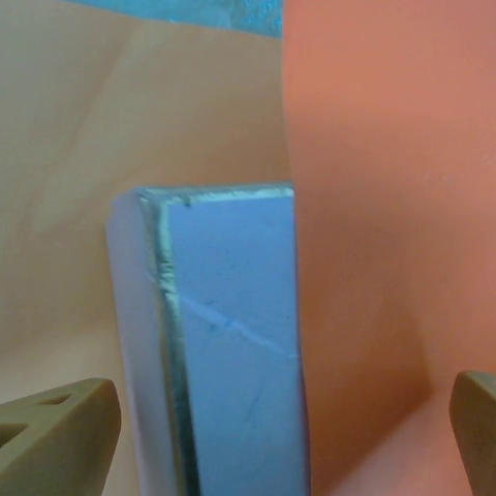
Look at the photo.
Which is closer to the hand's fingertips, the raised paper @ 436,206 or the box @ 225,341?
the box
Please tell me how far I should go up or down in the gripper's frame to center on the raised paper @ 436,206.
up: 1.3 inches
